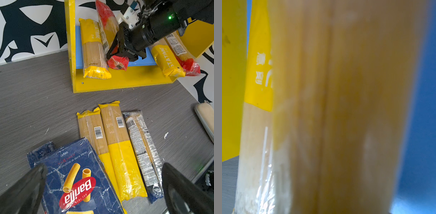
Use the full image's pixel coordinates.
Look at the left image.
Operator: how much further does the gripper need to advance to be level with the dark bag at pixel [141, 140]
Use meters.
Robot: 0.256
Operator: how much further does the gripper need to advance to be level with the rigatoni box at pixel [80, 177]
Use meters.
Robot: 0.120
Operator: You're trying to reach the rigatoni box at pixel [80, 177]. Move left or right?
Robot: left
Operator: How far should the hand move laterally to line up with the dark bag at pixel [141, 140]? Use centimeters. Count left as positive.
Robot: -14.4
